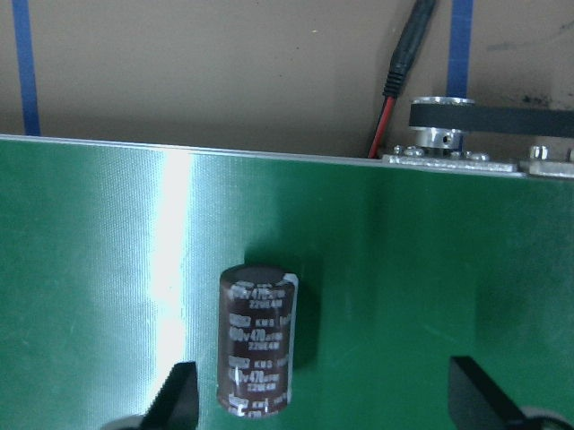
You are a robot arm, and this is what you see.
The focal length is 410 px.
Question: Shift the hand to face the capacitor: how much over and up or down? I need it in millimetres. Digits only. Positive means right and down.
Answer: [-24, -14]

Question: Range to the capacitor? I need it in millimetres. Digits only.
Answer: 153

